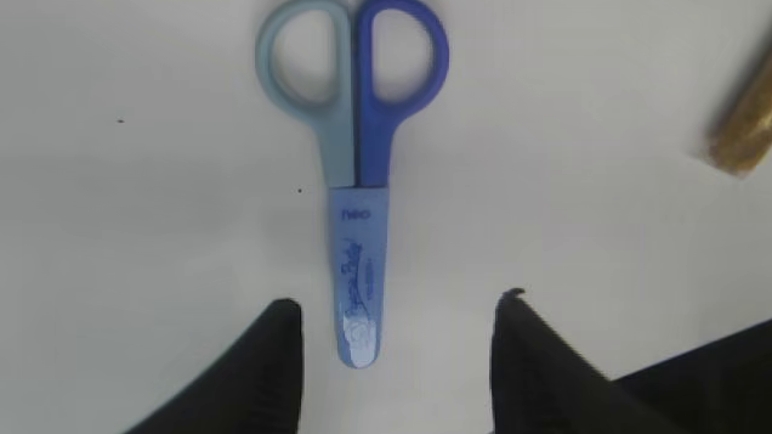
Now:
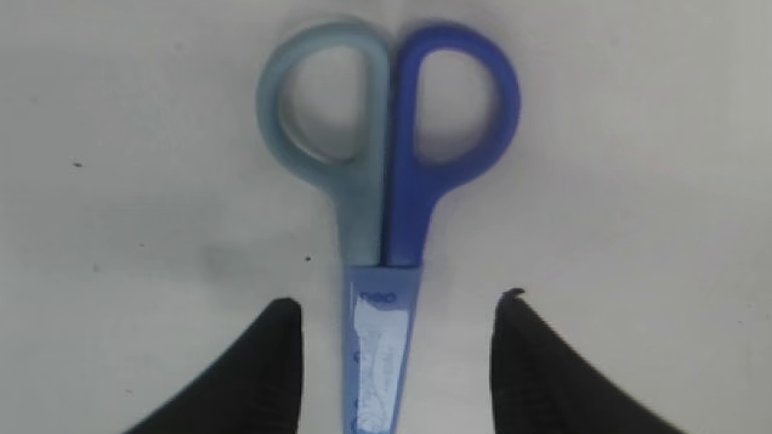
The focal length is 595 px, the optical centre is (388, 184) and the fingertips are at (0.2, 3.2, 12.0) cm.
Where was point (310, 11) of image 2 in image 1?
out of view
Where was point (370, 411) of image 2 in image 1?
[358, 319]
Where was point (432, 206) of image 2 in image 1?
[392, 135]
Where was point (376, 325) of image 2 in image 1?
[357, 238]
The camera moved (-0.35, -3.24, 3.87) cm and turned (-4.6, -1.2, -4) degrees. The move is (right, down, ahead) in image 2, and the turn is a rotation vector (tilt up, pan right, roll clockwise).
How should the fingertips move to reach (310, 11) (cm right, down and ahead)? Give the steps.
Same point in image 1: out of view, so can't triangulate
Depth by eye ≈ 11.5 cm
Right of the camera = (x - centre x) · depth / focal length = (310 - 388) · 11.5 / 595 = -1.5 cm
Down from the camera = (y - centre y) · depth / focal length = (11 - 184) · 11.5 / 595 = -3.3 cm
Offset = (right, down, depth) - fingertips = (-1.5, -3.3, 11.5) - (0.2, 3.2, 12.0) = (-1.7, -6.5, -0.5) cm
If I closed now, would that point be between the fingertips? no
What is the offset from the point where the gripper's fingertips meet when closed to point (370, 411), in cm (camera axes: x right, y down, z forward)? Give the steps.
Same point in image 1: (358, 319)
Lens distortion: small
Corrected for the turn = (358, 319) rotated by (4.6, 1.2, 4) degrees = (363, 268)
Parallax in y = 268 - 411 = -143 px
Pixels from centre = 268 - 184 = 84 px
Depth = (focal length · move down - pixels from centre · move ahead) / parallax = (595 · (-3.24) - 84 · 3.87) / (-143) = (-1927.8 - 325.08) / (-143) = -2252.88 / (-143) = 15.8 cm
Right of the camera = (x - centre x) · depth / focal length = (370 - 388) · 15.8 / 595 = -0.5 cm
Down from the camera = (y - centre y) · depth / focal length = (411 - 184) · 15.8 / 595 = 6.0 cm
Offset = (right, down, depth) - fingertips = (-0.5, 6.0, 15.8) - (0.2, 3.2, 12.0) = (-0.7, 2.8, 3.8) cm
If I closed now, would that point be between the fingertips? no
